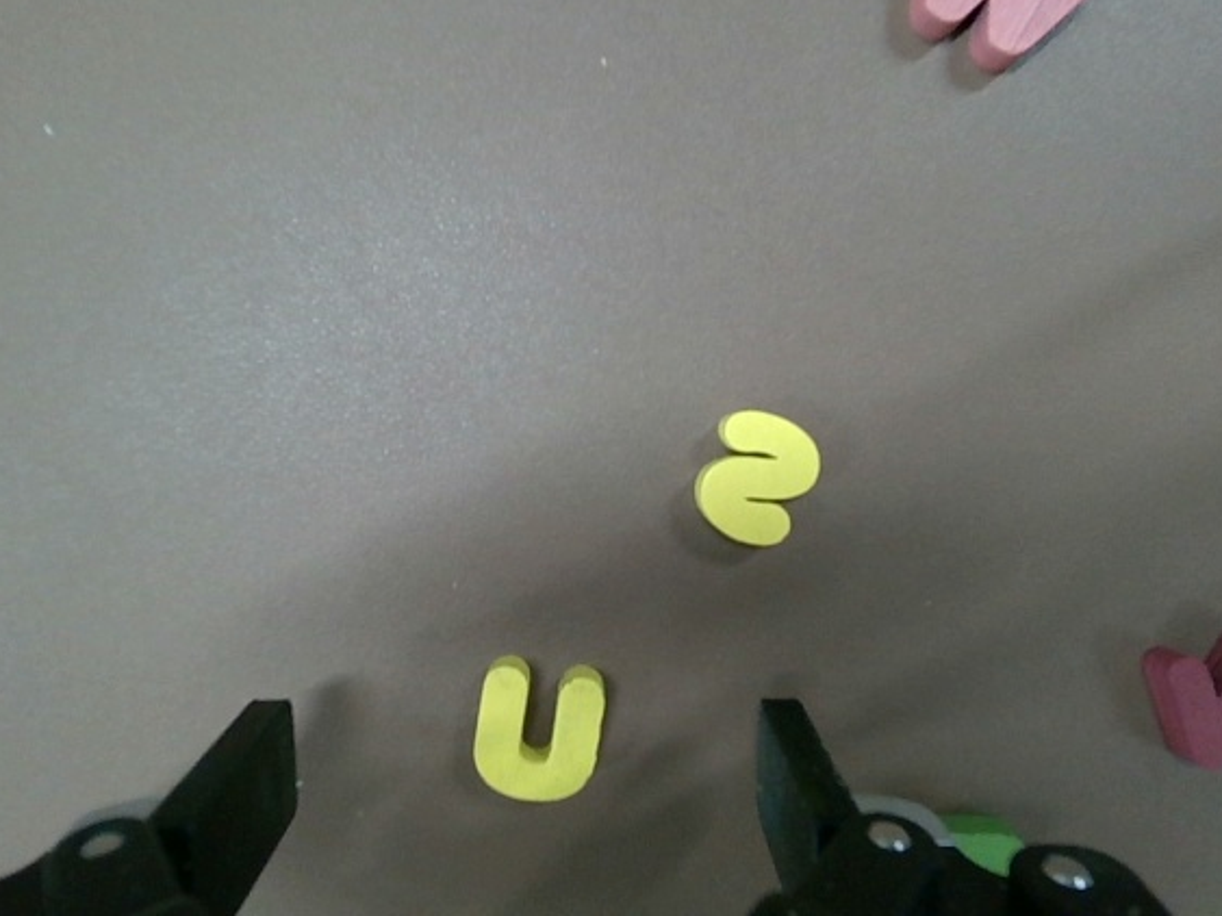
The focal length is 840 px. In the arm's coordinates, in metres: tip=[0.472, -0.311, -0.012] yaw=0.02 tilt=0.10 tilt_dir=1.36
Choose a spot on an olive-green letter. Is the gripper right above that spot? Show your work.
Olive-green letter: at (975, 832)
Going straight down, the gripper lands at: (526, 722)
Gap right in the picture ≈ 0.086 m
Gap up in the picture ≈ -0.021 m
Picture right, in the arm's axes = (cos(yaw), sin(yaw)) = (cos(0.02), sin(0.02)) = (1.000, 0.020)
Picture up, in the arm's axes = (-sin(yaw), cos(yaw)) = (-0.020, 1.000)
Move = gap right * picture right + gap up * picture up = 0.086 * (1.000, 0.020) + (-0.021) * (-0.020, 1.000) = (0.086, -0.019) m
Target = tip + move = (0.472, -0.311) + (0.086, -0.019) = (0.558, -0.330) m
Distance to move = sqrt(0.086^2 + (-0.019)^2) = 0.088 m
Lined up (within 0.02 m)? 0.088 >= 0.02, so no
